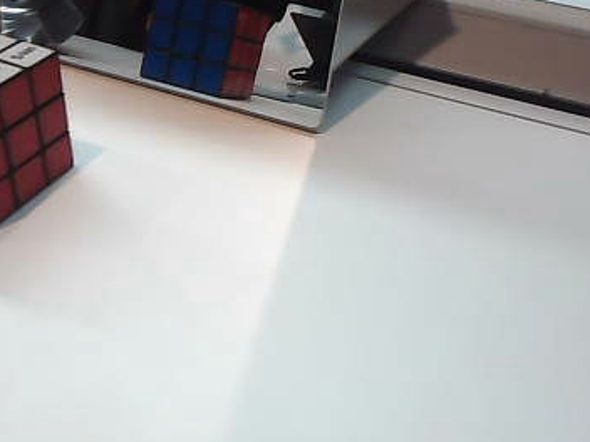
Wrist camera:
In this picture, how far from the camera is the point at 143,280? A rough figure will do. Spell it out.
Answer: Twenty-nine centimetres.
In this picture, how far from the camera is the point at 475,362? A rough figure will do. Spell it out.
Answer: Twenty-seven centimetres.
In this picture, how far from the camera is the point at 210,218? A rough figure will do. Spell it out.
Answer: Thirty-two centimetres.
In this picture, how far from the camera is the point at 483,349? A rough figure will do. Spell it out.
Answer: Twenty-seven centimetres.
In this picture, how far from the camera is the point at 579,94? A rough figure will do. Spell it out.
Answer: Forty-two centimetres.
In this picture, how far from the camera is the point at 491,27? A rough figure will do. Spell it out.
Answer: Forty-eight centimetres.
